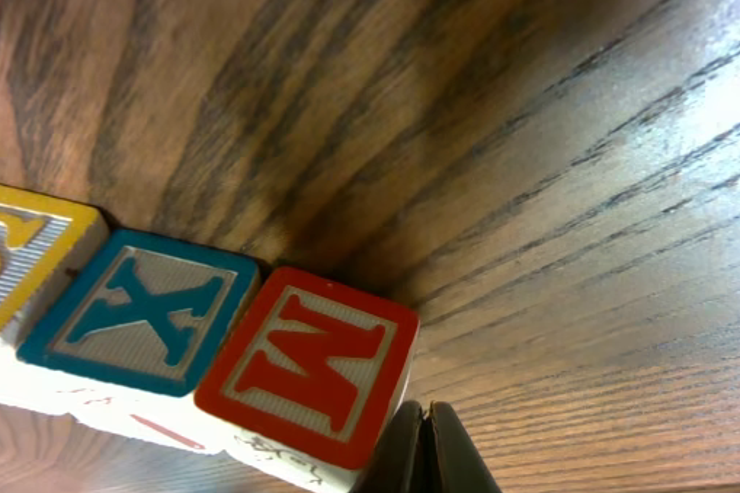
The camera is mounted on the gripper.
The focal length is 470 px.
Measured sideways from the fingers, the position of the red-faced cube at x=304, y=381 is 2.0 centimetres to the left.
